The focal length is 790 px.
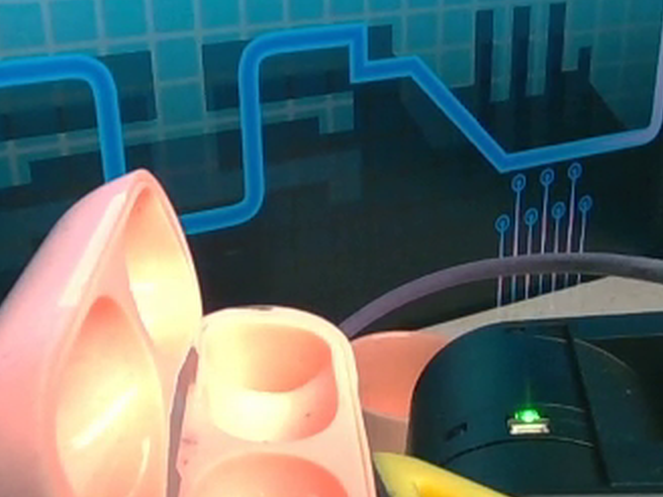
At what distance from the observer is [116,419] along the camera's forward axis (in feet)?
0.220

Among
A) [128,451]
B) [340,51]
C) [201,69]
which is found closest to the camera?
[128,451]

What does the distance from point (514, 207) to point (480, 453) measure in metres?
0.678

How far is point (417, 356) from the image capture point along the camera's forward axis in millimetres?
607

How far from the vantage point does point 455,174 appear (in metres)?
0.757

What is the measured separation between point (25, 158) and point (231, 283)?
20.5cm

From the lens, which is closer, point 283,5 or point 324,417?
point 324,417

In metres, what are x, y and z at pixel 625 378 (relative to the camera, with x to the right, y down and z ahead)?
(0.060, 0.027, 0.169)

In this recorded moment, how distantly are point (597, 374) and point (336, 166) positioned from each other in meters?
0.530

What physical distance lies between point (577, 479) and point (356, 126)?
567mm

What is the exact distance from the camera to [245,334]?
0.327 feet

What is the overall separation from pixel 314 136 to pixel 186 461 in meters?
0.603

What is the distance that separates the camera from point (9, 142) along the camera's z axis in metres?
0.541

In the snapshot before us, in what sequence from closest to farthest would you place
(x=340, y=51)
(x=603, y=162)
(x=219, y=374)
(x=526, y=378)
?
(x=219, y=374)
(x=526, y=378)
(x=340, y=51)
(x=603, y=162)

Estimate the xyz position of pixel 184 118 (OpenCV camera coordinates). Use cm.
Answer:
(-11.4, -10.2, 60.3)

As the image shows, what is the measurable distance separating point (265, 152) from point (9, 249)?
0.218m

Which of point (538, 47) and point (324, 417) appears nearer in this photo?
point (324, 417)

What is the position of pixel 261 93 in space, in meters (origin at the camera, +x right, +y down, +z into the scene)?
(-0.057, -0.125, 0.630)

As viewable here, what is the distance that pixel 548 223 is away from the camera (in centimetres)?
83.9

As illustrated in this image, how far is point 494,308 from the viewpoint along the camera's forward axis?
32.44 inches

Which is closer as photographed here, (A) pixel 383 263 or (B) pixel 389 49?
(B) pixel 389 49

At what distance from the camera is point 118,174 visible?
1.935ft

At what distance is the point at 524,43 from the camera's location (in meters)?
0.750
